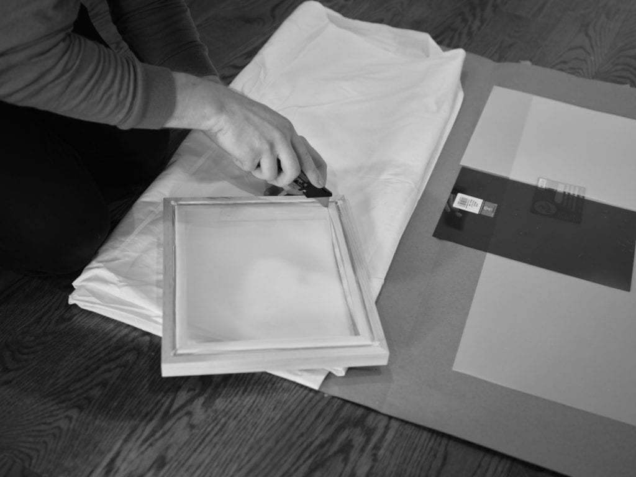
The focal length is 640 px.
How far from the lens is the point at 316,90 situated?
146 centimetres

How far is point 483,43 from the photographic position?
1836 millimetres

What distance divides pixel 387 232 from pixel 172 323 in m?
0.45

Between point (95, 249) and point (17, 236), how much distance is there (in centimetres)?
13

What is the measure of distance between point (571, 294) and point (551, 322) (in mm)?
85

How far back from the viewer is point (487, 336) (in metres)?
1.07

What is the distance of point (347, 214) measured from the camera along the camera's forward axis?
3.75ft

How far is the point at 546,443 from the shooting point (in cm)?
94

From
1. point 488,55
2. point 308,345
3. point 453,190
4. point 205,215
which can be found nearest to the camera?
point 308,345

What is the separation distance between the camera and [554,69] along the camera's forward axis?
1746mm

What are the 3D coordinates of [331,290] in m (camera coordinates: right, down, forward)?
(0.02, 0.09, 1.04)

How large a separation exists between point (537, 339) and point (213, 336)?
0.54m

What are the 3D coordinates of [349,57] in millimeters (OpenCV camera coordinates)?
(79, -447, 1577)

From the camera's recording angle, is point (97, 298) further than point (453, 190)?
No

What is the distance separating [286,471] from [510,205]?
0.71 m

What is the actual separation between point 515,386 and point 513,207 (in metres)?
0.42

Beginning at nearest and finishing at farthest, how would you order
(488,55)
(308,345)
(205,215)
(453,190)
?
(308,345) → (205,215) → (453,190) → (488,55)

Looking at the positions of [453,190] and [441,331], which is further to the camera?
[453,190]

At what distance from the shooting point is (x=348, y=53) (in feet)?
5.21

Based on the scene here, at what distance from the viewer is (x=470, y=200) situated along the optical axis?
1.30 meters

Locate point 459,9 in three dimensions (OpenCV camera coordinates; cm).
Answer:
(45, -72, 200)

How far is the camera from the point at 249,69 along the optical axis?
1481mm

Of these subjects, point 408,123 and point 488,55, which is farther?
point 488,55
